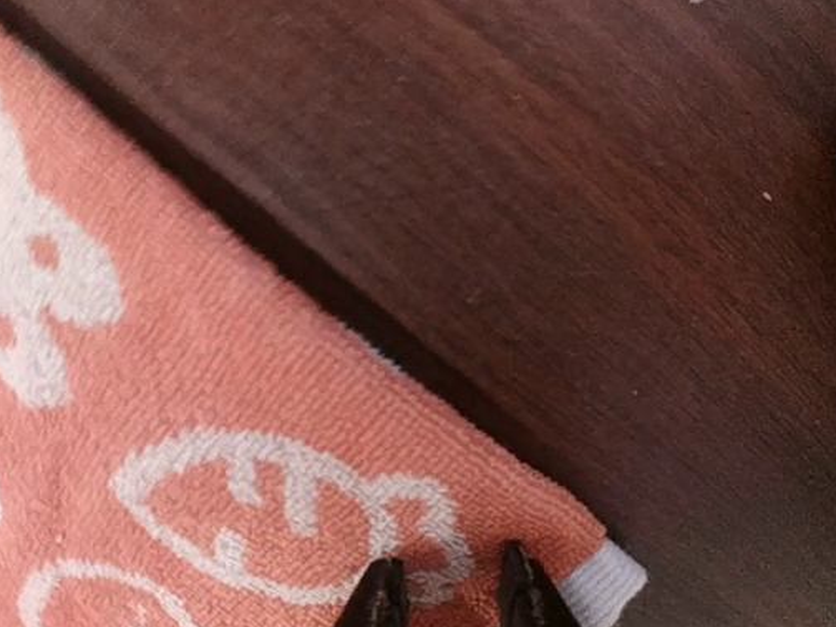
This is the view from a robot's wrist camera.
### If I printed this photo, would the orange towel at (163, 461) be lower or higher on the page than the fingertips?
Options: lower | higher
higher

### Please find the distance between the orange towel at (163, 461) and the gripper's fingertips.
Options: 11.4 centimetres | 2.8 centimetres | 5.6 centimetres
5.6 centimetres

